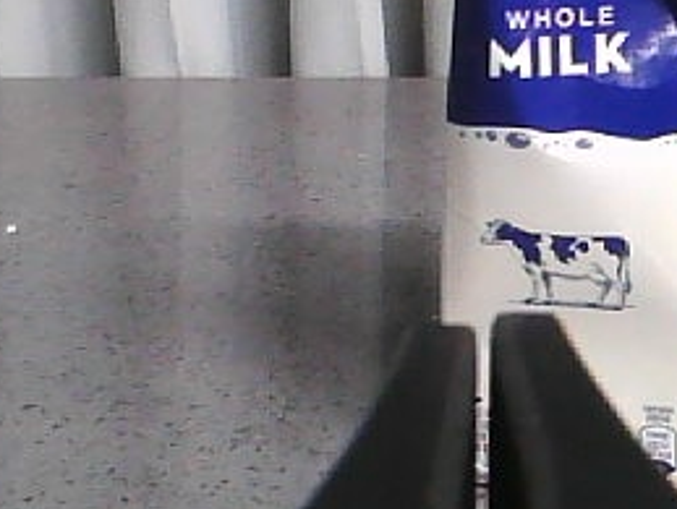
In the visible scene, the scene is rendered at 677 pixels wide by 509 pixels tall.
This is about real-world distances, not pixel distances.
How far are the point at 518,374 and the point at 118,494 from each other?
291 millimetres

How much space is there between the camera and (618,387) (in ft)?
1.143

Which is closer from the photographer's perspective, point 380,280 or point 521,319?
point 521,319

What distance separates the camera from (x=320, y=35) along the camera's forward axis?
783mm

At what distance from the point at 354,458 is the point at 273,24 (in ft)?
2.408

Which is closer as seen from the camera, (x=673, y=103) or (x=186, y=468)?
(x=673, y=103)

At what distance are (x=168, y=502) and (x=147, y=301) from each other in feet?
0.449

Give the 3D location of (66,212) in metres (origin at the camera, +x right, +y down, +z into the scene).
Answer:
(-0.119, -0.020, 0.593)

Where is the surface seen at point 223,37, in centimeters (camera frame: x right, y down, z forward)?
(-7.2, -13.5, 80.3)

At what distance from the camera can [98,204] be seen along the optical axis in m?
0.598

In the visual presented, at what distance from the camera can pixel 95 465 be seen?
397mm

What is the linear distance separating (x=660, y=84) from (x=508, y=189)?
47mm

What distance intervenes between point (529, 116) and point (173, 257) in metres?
0.253

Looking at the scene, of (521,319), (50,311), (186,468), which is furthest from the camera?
(50,311)

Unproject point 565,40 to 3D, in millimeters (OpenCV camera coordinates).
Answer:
(56, -53, 312)

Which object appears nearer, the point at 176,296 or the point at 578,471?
the point at 578,471

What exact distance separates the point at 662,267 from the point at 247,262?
0.234 metres

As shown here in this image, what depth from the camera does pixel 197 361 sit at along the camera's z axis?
0.451m

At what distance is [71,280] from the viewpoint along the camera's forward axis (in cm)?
52.2

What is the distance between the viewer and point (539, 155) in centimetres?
32.0

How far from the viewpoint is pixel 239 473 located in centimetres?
38.6

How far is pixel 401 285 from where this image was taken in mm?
500

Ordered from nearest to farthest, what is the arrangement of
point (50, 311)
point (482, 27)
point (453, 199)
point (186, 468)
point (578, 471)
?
1. point (578, 471)
2. point (482, 27)
3. point (453, 199)
4. point (186, 468)
5. point (50, 311)
